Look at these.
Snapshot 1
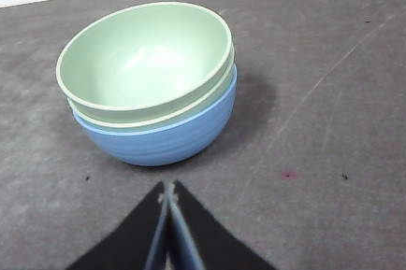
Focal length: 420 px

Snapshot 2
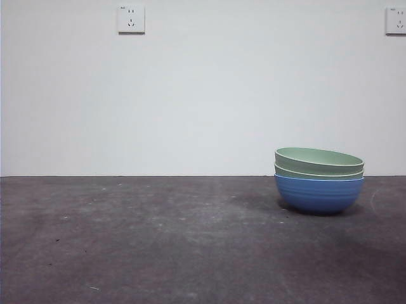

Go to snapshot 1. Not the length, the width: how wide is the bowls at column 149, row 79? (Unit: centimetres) ~12.3cm
